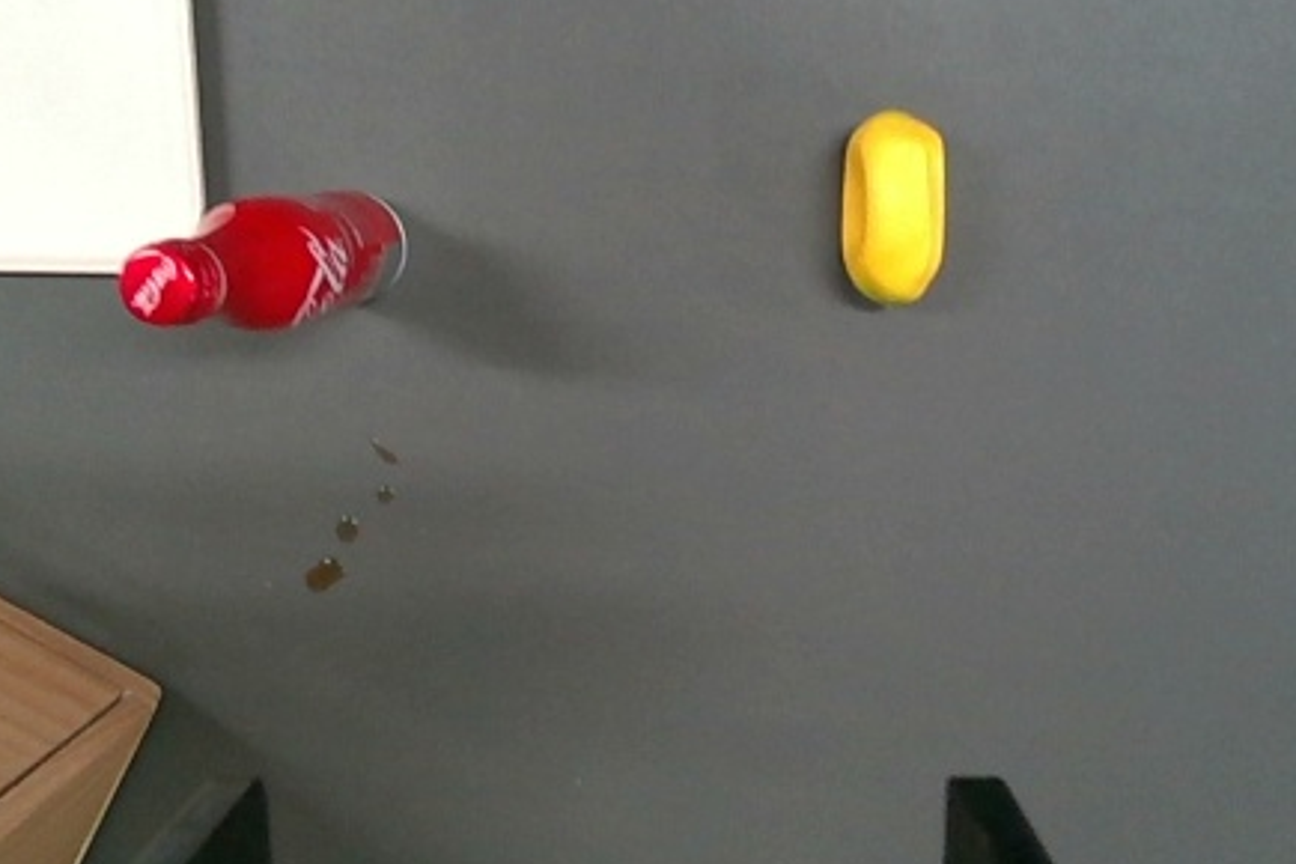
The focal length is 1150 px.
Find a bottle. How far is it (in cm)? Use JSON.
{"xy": [266, 263], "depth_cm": 41.4}
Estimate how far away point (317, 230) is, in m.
0.447
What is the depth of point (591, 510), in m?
0.565
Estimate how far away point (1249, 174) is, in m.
0.518
